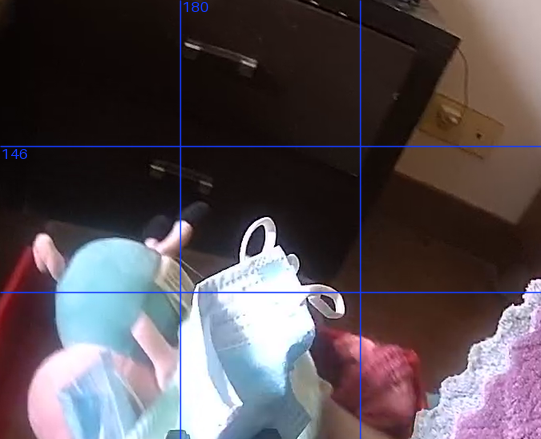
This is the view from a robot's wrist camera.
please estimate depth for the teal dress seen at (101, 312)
0.311 m
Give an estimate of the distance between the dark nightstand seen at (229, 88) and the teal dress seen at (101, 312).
0.506 m
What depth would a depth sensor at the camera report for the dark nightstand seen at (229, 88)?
0.765 m
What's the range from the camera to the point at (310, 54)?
0.734 m
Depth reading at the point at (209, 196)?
0.862 m
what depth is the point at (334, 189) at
0.841 m
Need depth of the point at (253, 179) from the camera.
0.841 m
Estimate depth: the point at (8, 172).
0.853 m
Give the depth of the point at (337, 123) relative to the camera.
0.781 m
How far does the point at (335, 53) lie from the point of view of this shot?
0.731 m
